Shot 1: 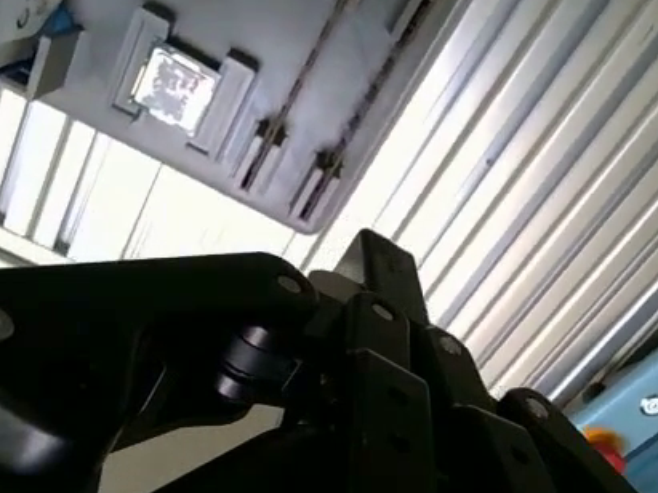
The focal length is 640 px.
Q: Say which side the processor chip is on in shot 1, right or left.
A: Left.
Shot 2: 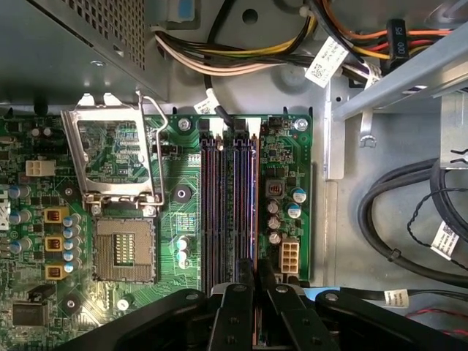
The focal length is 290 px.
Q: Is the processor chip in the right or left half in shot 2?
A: Left.
